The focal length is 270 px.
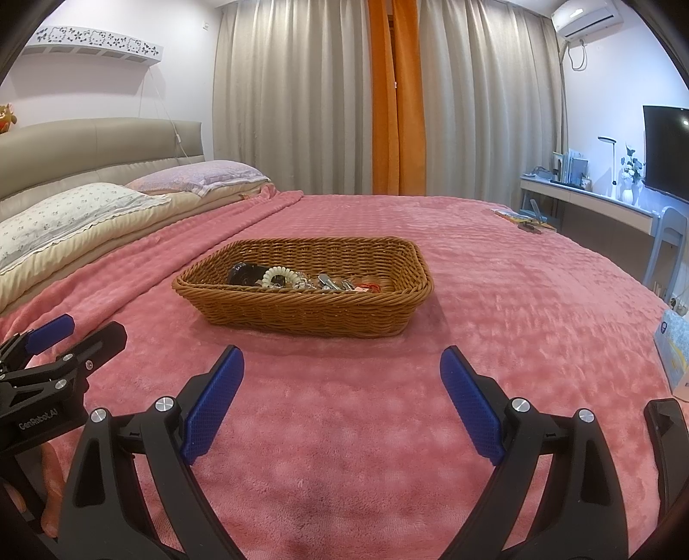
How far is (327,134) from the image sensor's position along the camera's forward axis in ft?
5.950

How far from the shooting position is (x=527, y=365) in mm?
201

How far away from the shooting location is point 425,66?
5.040 ft

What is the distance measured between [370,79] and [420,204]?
4.248 feet

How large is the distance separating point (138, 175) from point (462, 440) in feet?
5.066

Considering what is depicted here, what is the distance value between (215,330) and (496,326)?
323 mm

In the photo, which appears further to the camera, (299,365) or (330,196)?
(330,196)

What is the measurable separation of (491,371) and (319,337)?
173 mm

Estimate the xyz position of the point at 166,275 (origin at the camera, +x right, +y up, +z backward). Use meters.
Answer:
(-0.335, 0.009, -0.420)

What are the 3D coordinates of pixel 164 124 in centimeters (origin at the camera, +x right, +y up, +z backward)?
(-107.9, 93.9, -111.8)

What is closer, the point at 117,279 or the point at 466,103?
the point at 117,279

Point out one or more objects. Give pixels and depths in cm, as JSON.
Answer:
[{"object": "shallow brown woven wicker basket", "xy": [301, 293], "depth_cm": 23.2}]

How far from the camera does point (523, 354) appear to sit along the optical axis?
21.7 centimetres

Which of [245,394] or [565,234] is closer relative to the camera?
[245,394]

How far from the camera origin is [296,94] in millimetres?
1709

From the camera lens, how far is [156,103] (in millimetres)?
1138

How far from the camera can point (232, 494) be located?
0.365 ft

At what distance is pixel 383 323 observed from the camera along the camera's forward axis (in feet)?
0.808
